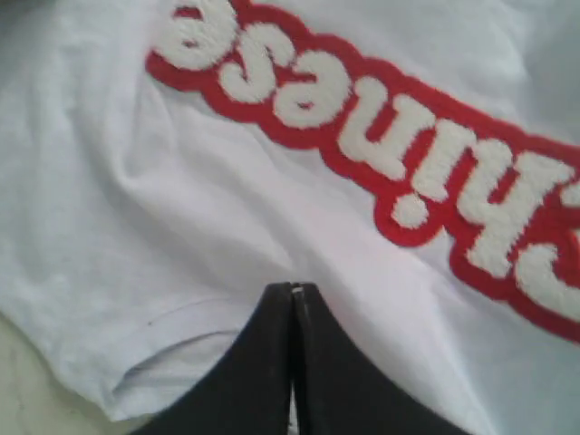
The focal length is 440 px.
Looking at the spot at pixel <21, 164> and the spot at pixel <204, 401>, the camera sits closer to the spot at pixel <204, 401>.
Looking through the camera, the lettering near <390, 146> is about 24.5 centimeters away.
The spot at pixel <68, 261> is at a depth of 26.0 centimeters.
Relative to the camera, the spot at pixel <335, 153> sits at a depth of 25.0 centimeters.
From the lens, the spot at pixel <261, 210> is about 25.4 centimeters away.
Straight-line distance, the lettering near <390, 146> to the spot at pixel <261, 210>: 8.0 centimeters.
